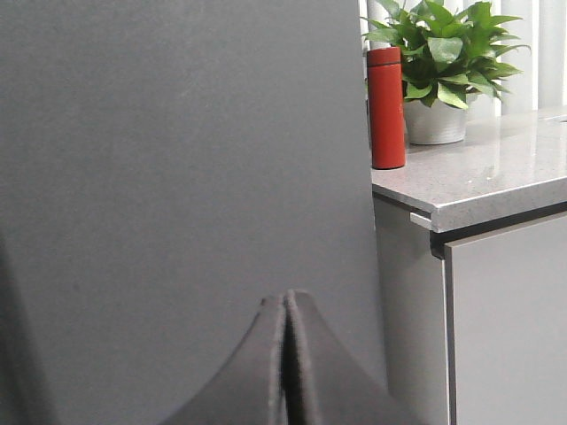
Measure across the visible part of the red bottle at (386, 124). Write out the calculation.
True span: about 25.2 cm
Edges: (382, 48), (389, 168)
Apparent span = sqrt((389 - 382)^2 + (168 - 48)^2) = 120 px
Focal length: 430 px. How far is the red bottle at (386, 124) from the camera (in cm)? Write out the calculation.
Distance = focal length * true span / apparent span = 430 * 25.2 / 120 = 90.3 cm
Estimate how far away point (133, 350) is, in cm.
50.5
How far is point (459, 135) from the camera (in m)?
1.203
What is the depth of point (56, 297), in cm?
46.2
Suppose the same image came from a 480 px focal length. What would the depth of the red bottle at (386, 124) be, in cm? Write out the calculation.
Distance = focal length * true span / apparent span = 480 * 25.2 / 120 = 100.8 cm
